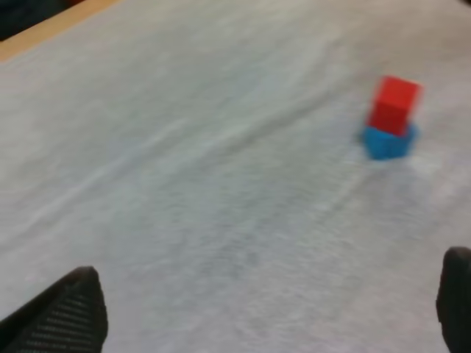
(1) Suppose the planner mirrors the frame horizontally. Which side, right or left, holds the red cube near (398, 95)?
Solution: Left
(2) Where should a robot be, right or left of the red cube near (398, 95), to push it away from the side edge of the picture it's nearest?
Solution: Right
